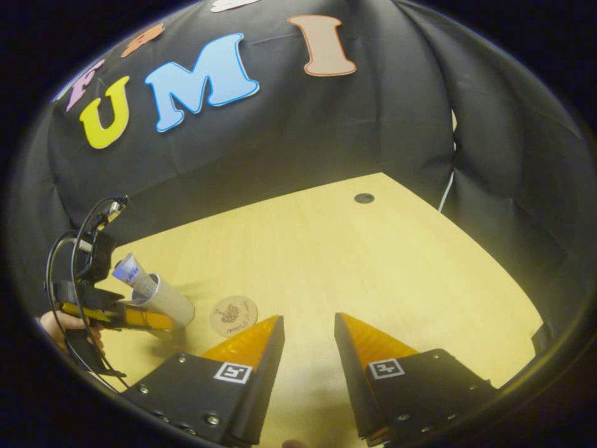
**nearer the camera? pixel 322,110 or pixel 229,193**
pixel 322,110

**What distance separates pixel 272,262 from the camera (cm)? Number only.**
38.5

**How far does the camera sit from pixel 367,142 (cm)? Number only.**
53.7

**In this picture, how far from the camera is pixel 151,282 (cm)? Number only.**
23.6

